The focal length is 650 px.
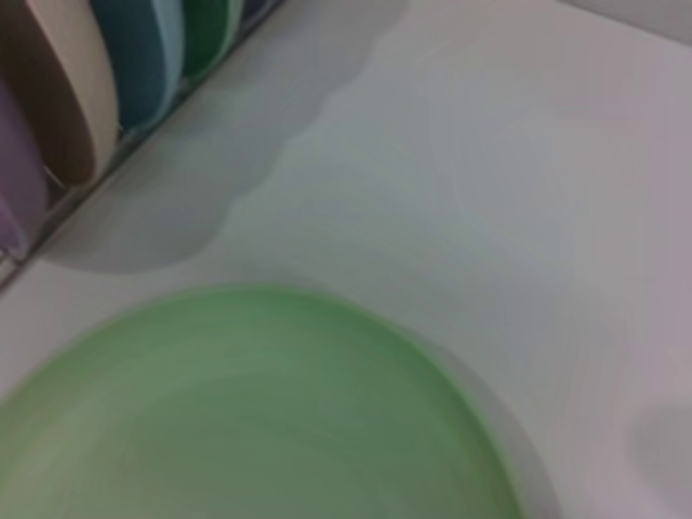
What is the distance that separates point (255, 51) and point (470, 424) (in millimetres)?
226

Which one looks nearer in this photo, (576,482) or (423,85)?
(576,482)

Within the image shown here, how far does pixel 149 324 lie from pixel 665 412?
202mm

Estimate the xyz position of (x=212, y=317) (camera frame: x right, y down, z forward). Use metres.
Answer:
(-0.057, 0.023, 0.267)

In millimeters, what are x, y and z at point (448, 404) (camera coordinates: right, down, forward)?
(36, 54, 248)

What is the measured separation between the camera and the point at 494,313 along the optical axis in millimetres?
270

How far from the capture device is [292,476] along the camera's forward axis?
24.1 cm

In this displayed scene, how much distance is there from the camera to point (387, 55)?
0.343 metres

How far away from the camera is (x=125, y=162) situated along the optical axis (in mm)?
323

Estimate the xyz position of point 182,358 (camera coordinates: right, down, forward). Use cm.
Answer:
(-6.8, 3.9, 26.2)

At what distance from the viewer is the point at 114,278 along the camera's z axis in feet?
0.952

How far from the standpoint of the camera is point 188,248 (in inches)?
11.63

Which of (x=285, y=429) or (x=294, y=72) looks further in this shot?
(x=294, y=72)

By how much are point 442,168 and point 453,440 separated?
4.99 inches

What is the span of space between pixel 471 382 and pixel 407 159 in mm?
112

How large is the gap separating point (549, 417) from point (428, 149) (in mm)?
135

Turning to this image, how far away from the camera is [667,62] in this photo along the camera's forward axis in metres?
0.324

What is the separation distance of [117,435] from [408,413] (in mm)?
110

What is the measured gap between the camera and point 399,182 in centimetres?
30.4

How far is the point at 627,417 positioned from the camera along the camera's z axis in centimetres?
24.6
